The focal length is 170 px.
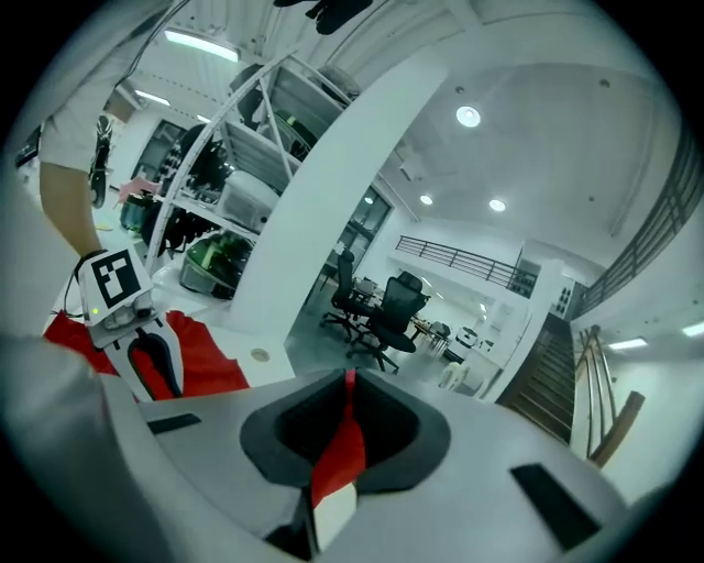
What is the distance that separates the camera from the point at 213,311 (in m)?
0.70

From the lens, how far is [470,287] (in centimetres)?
473.8

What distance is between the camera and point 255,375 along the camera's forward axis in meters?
0.36

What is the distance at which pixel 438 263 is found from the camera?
5686 mm

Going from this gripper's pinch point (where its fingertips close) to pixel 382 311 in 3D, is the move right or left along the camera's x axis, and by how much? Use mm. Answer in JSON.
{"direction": "right", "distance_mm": 337}

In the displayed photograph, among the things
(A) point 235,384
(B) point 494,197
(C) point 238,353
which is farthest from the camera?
(B) point 494,197

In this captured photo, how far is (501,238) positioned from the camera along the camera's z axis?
14.199 ft

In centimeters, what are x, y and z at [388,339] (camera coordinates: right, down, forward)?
(36.7, 51.8, 157.8)

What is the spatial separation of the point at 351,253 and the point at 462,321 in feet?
15.06

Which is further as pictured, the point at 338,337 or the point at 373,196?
the point at 373,196

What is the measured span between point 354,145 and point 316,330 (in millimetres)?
1850

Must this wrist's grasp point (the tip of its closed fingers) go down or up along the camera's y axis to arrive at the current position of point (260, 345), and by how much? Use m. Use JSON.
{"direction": "down", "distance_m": 0.134}

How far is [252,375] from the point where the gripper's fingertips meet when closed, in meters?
0.39

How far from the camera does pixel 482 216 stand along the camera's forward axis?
4611 millimetres

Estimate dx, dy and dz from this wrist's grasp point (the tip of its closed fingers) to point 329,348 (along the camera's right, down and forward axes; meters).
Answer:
(-0.234, 0.609, 1.619)

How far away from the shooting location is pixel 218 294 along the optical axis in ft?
2.51

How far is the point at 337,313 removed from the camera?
2766mm

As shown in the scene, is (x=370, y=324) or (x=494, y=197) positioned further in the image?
(x=494, y=197)

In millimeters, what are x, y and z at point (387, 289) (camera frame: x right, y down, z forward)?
(444, 36, 2015)

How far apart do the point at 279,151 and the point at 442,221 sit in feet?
23.07

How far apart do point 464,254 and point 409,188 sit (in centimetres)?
331.1

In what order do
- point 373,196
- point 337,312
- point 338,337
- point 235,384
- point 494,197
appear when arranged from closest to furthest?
point 235,384 → point 338,337 → point 337,312 → point 494,197 → point 373,196

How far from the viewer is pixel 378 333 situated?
1623mm

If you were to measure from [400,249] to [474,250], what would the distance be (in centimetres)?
298.0

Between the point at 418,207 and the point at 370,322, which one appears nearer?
the point at 370,322

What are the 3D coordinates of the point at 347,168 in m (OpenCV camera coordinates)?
(-0.018, -0.461, 0.567)

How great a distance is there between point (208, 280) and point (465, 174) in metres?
6.33
